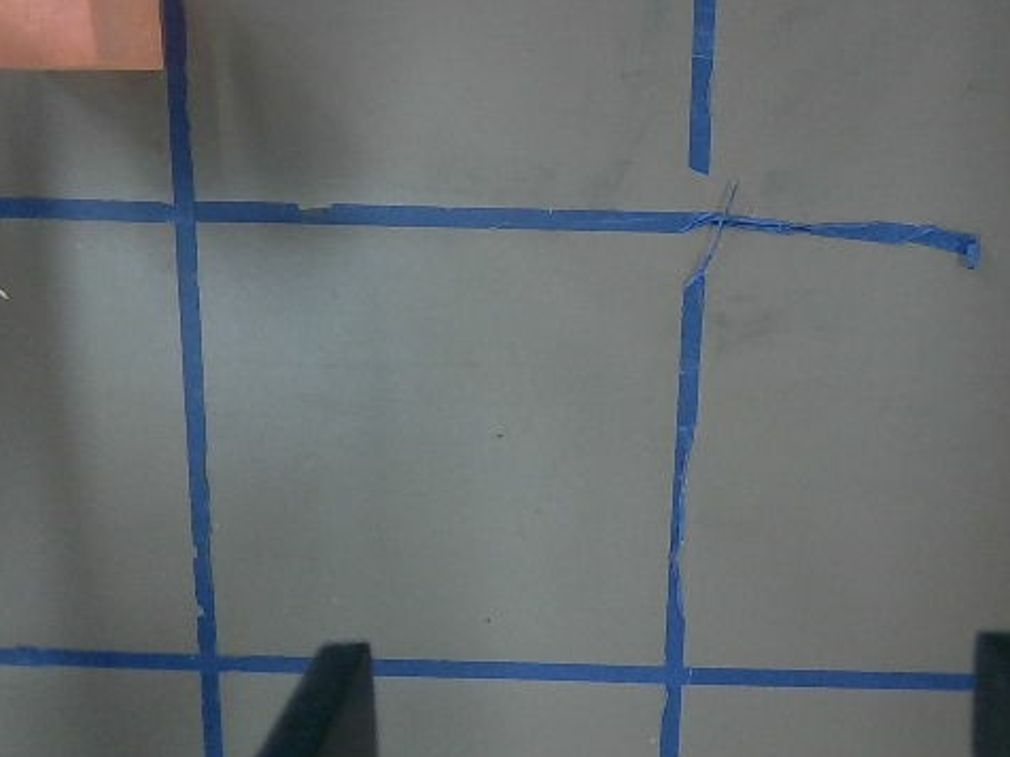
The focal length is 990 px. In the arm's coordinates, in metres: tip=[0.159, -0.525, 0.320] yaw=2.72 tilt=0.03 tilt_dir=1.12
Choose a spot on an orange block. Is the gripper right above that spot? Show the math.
Orange block: pixel (77, 22)
Where the gripper would land: (624, 337)
Offset right in the image: about -0.218 m
Offset up in the image: about 0.146 m
Image right, in the arm's axes = (cos(yaw), sin(yaw)) = (cos(2.72), sin(2.72)) = (-0.912, 0.409)
Image up, in the arm's axes = (-sin(yaw), cos(yaw)) = (-0.409, -0.912)
Move = offset right * image right + offset up * image up = -0.218 * (-0.912, 0.409) + 0.146 * (-0.409, -0.912) = (0.139, -0.222) m
Target = tip + move = (0.159, -0.525) + (0.139, -0.222) = (0.298, -0.747) m
Length of the move = sqrt(0.139^2 + (-0.222)^2) = 0.262 m
Lined up (within 0.02 m)? 0.262 >= 0.02, so no
